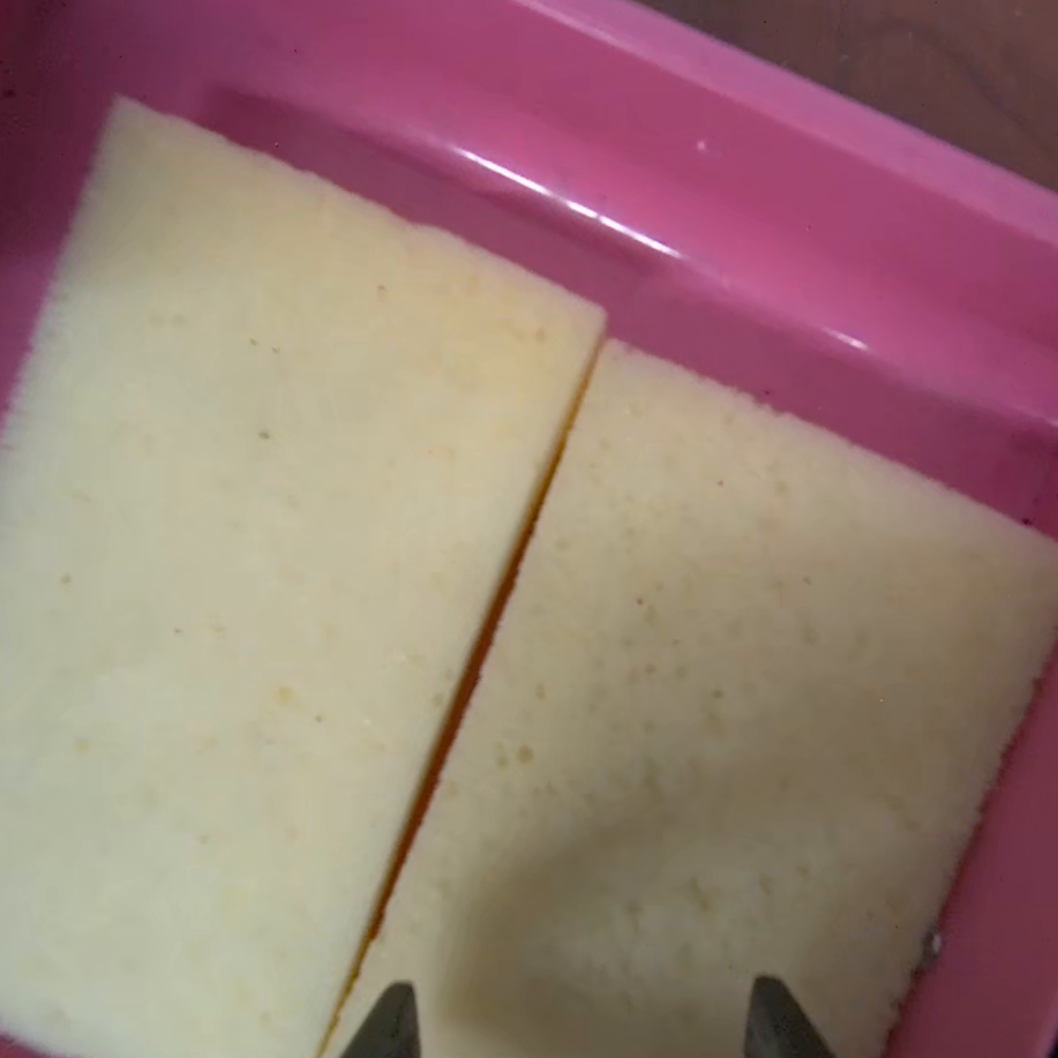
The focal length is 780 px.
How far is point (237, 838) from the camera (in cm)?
10.2
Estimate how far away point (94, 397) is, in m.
0.105
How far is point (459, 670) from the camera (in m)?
0.102
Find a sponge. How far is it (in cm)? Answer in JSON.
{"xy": [777, 636], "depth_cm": 10.1}
